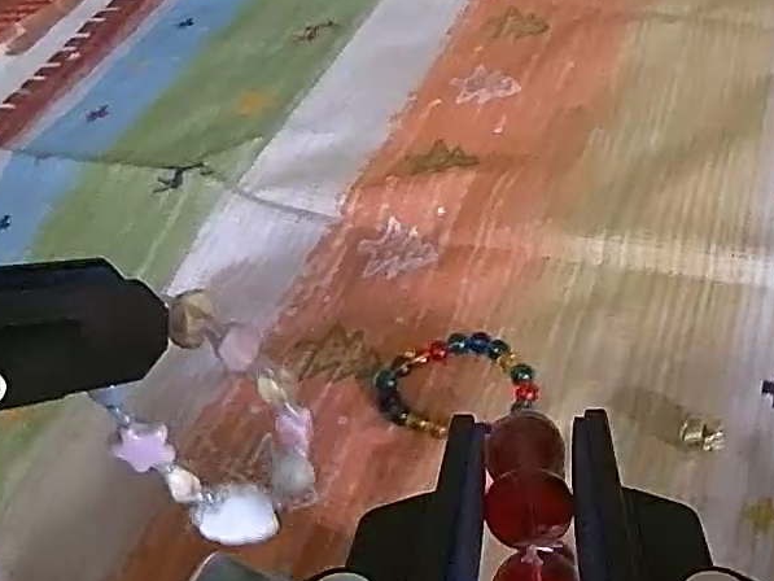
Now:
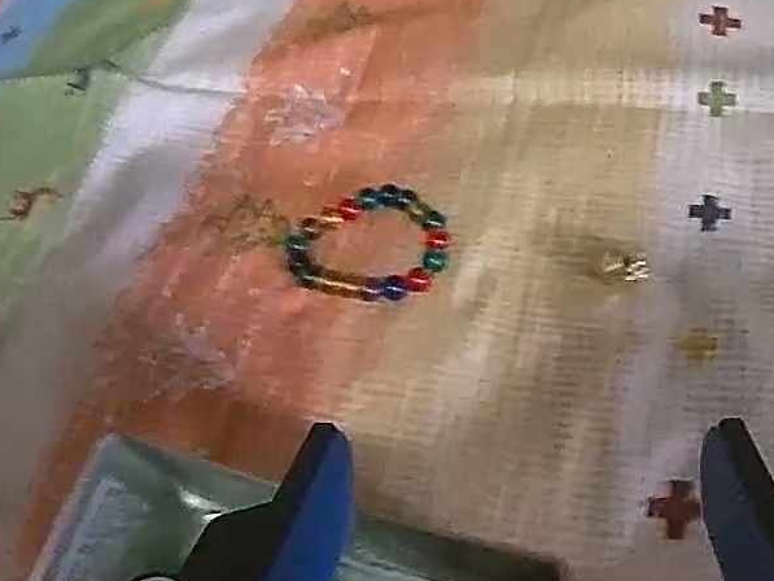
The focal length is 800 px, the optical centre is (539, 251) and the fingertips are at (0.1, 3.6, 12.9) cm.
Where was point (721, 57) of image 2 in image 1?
out of view
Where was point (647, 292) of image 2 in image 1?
[721, 461]
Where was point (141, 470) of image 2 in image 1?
[229, 580]
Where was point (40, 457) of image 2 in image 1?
[118, 550]
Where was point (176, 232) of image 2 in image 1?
[267, 351]
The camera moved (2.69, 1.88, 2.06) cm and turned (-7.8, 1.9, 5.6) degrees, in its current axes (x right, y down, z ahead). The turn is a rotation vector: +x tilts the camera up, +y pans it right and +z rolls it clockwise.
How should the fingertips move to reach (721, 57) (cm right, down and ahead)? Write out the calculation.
In image 1: out of view, so can't triangulate
Depth by eye ~ 34.5 cm
Right of the camera ~ 8.1 cm
Down from the camera ~ -8.7 cm
From the fingertips = (right, down, depth) - fingertips = (8.1, -8.7, 34.5) - (0.1, 3.6, 12.9) = (8.0, -12.3, 21.6) cm
If I closed now, would that point be between the fingertips? no
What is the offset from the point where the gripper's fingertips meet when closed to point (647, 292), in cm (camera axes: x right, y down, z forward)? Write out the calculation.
In image 1: (721, 461)
Lens distortion: too large to triangulate
Depth by eye ~ 28.6 cm
Right of the camera = (x - centre x) * depth / focal length = (647 - 539) * 28.6 / 800 = 3.9 cm
Down from the camera = (y - centre y) * depth / focal length = (292 - 251) * 28.6 / 800 = 1.5 cm
From the fingertips = (right, down, depth) - fingertips = (3.9, 1.5, 28.6) - (0.1, 3.6, 12.9) = (3.8, -2.1, 15.7) cm
If I closed now, would that point be between the fingertips? no
